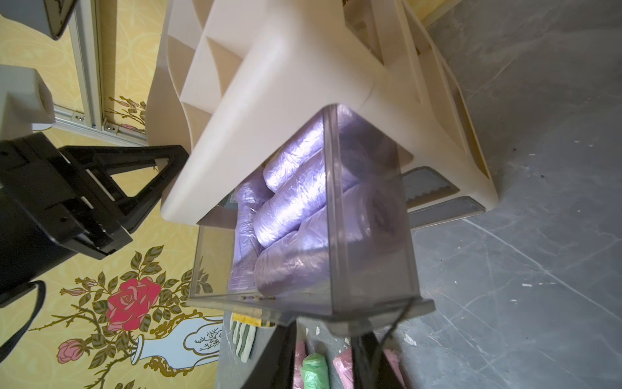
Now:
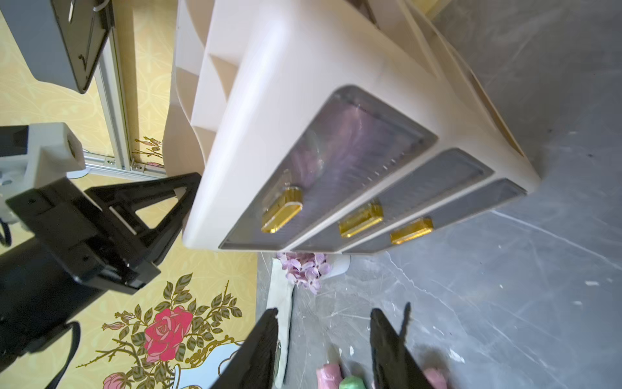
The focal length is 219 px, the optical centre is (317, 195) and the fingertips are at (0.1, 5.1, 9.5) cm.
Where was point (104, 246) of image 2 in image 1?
[77, 209]
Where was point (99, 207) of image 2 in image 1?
[75, 169]
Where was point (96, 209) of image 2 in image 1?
[71, 170]
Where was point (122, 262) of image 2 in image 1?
[97, 227]
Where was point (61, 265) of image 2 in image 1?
[35, 223]
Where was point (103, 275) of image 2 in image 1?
[78, 238]
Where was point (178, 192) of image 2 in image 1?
[160, 162]
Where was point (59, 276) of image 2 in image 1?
[25, 233]
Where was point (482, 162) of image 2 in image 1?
[450, 181]
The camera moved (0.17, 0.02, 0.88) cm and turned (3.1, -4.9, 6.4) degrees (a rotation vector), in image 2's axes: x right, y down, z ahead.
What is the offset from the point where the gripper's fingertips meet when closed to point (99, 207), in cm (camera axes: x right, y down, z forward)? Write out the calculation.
Match in image 1: (75, 169)
Lens distortion: small
Without the rotation = (75, 169) rotated by (-3.1, 4.9, -6.4) degrees = (113, 206)
Disparity in x = 113 - 99 = 14 px
Pixels from centre = 113 - 317 = -204 px
Depth = (focal length · move right - pixels from centre · move ahead) / disparity = (219 · 0.17 - (-204) · 0.88) / 14 = (37.23 - (-179.52)) / 14 = 216.75 / 14 = 15.5 cm
Right of the camera = (x - centre x) · depth / focal length = (99 - 317) · 15.5 / 219 = -15.4 cm
Down from the camera = (y - centre y) · depth / focal length = (207 - 195) · 15.5 / 219 = 0.8 cm
Offset = (right, down, depth) - fingertips = (-15.4, 0.8, 15.5) - (0.1, 5.1, 9.5) = (-15.5, -4.3, 6.0) cm
Between the fingers? no
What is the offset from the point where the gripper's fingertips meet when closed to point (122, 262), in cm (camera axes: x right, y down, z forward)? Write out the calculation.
Match in image 1: (97, 227)
Lens distortion: small
Without the rotation = (97, 227) rotated by (-3.1, 4.9, -6.4) degrees = (135, 258)
Disparity in x = 135 - 122 = 13 px
Pixels from centre = 135 - 317 = -182 px
Depth = (focal length · move right - pixels from centre · move ahead) / disparity = (219 · 0.17 - (-182) · 0.88) / 13 = (37.23 - (-160.16)) / 13 = 197.39 / 13 = 15.2 cm
Right of the camera ≈ -13.6 cm
Down from the camera ≈ 4.3 cm
Offset = (right, down, depth) - fingertips = (-13.6, 4.3, 15.2) - (0.1, 5.1, 9.5) = (-13.7, -0.8, 5.7) cm
Between the fingers? no
